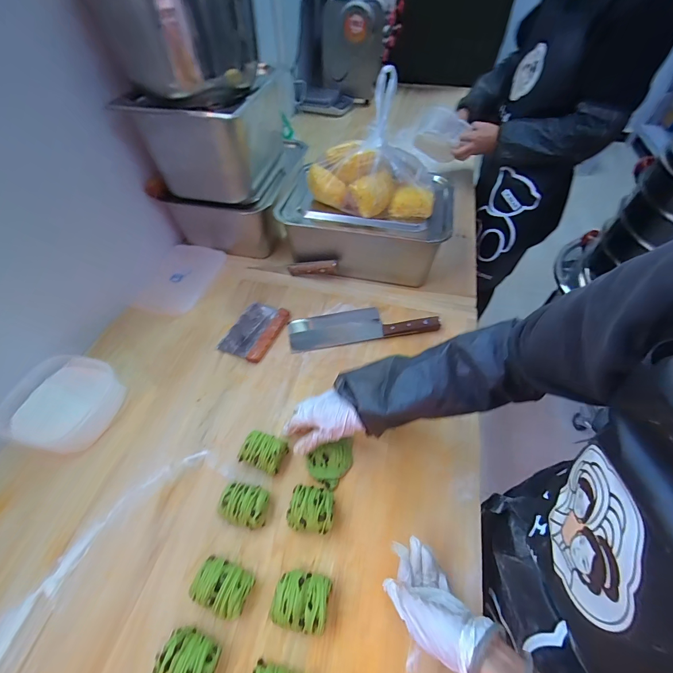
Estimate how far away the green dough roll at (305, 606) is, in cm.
41.2
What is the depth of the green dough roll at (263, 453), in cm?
52.6
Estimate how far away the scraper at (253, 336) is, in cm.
69.9
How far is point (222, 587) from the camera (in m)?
0.40
